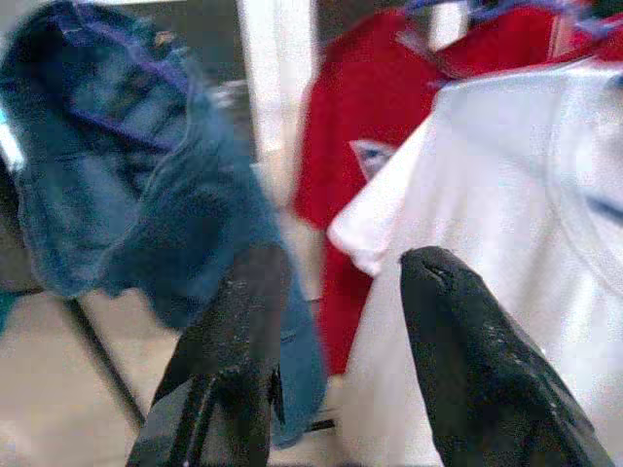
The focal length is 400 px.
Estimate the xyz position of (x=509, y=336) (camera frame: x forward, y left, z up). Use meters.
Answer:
(0.065, -0.033, -0.017)

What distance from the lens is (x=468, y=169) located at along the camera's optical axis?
353 mm

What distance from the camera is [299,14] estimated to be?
0.754m

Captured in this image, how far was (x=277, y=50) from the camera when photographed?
78.6cm

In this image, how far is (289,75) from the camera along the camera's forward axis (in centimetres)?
81.9

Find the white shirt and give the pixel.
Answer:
(507,223)

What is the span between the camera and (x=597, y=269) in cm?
25.6

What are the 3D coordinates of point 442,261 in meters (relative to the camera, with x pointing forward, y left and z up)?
(0.085, -0.028, -0.006)

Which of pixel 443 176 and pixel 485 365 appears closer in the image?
pixel 485 365

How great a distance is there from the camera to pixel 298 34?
77.5cm

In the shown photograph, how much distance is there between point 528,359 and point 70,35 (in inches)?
16.44

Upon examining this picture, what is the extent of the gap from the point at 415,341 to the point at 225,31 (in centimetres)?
83.3

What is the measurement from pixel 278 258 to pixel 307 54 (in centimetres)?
80.5

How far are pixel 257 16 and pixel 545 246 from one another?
69.1 cm

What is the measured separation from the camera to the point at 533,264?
289 millimetres

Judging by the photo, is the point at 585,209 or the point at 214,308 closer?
the point at 214,308

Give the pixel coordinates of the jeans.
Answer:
(128,195)

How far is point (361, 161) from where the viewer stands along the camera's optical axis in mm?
505

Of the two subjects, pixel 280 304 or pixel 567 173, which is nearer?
pixel 280 304
